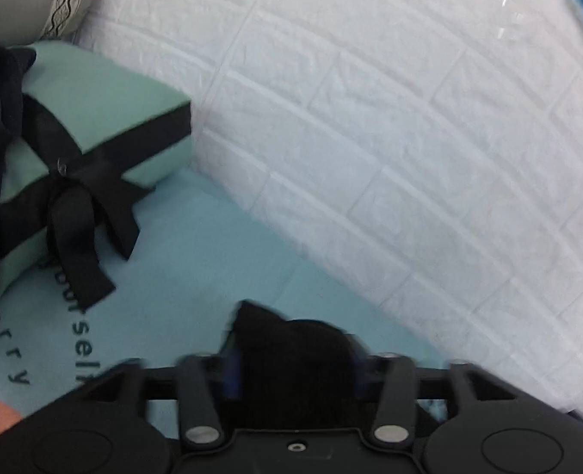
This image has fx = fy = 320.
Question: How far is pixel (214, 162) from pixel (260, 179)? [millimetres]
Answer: ~62 mm

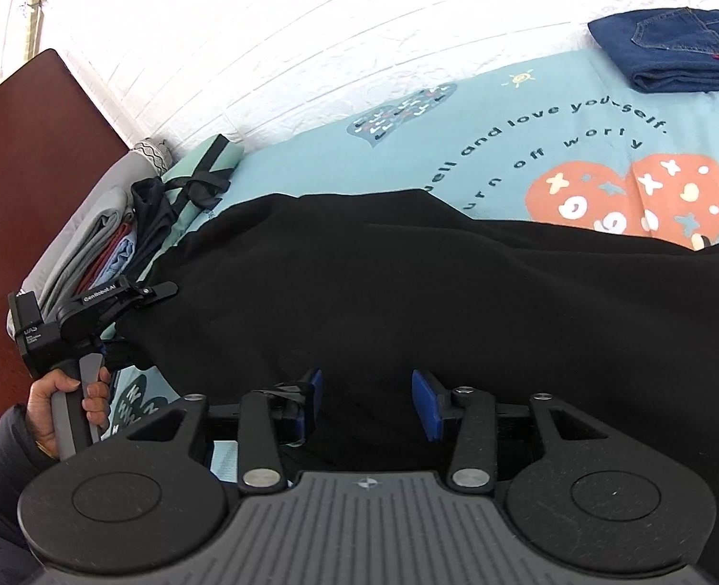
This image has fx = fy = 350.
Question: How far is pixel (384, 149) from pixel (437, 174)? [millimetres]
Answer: ~131 mm

